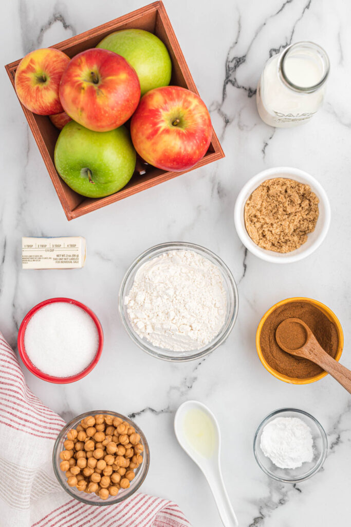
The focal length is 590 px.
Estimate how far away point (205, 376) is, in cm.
61.3
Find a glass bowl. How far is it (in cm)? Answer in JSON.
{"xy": [226, 285], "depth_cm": 59.4}
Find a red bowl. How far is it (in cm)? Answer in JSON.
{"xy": [36, 369], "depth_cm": 58.9}
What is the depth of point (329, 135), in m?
0.601
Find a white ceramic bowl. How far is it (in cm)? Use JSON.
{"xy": [312, 236], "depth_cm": 57.0}
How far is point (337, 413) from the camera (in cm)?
61.5
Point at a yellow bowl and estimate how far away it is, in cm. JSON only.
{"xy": [326, 313], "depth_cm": 58.3}
